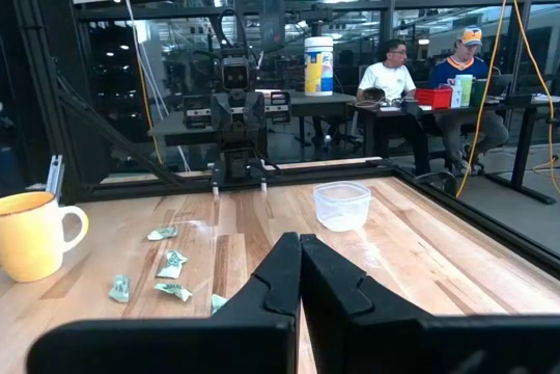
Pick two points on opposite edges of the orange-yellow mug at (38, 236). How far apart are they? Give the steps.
Real span: about 12.0 cm
Opposite edges: (24, 194), (51, 274)
Span in pixels = sqrt((51 - 24)^2 + (274 - 194)^2) = 84 px
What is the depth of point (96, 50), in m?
3.304
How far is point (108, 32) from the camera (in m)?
3.258
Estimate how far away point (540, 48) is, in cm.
352.0
